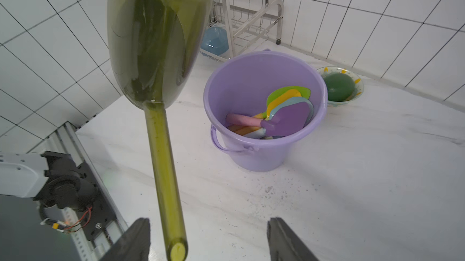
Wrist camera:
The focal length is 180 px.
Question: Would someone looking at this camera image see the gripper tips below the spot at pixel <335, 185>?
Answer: Yes.

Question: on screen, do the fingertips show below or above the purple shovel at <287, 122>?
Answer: The fingertips appear below the purple shovel at <287, 122> in the picture.

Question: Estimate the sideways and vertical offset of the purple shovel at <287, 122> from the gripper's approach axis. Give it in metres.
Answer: It's 0.149 metres right and 0.065 metres down.

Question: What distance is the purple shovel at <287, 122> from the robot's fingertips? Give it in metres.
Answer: 0.301 metres, roughly.

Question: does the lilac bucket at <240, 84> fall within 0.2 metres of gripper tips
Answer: No.

